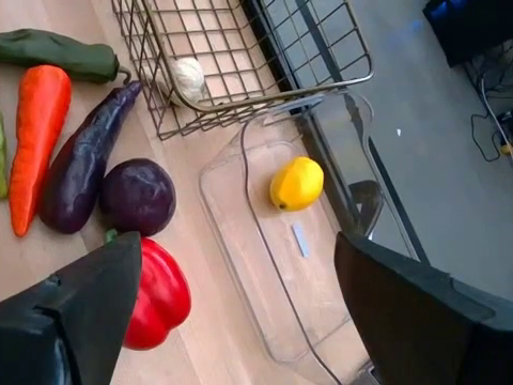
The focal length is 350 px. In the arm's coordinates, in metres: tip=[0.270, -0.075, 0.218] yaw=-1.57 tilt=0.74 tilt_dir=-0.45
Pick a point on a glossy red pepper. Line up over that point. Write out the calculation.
Glossy red pepper: pixel (151, 305)
Going straight down, the gripper lands at: (125, 281)
Error right in the image ≈ 0.012 m
Error up in the image ≈ -0.019 m
Image right, in the arm's axes = (cos(yaw), sin(yaw)) = (cos(-1.57), sin(-1.57)) = (0.001, -1.000)
Image up, in the arm's axes = (-sin(yaw), cos(yaw)) = (1.000, 0.001)
Move = error right × image right + error up × image up = 0.012 × (0.001, -1.000) + (-0.019) × (1.000, 0.001) = (-0.019, -0.012) m
Goal = tip + move = (0.270, -0.075) + (-0.019, -0.012) = (0.251, -0.087) m
Distance to move = √((-0.019)² + (-0.012)²) = 0.022 m
Already lined up (within 0.02 m)? 0.022 ≥ 0.02, so no
